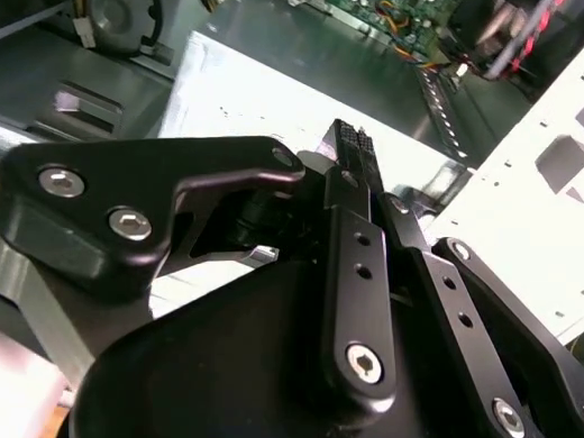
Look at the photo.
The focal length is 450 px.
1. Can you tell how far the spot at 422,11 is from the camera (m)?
That's 0.302m.
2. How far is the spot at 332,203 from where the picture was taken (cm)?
Approximately 11.3cm.
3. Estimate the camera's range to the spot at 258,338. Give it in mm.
The camera is 73mm from the spot at 258,338.
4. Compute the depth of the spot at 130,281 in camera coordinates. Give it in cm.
The depth is 7.5cm.
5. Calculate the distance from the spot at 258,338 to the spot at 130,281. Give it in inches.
It's about 0.9in.
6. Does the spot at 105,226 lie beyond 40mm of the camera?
Yes.
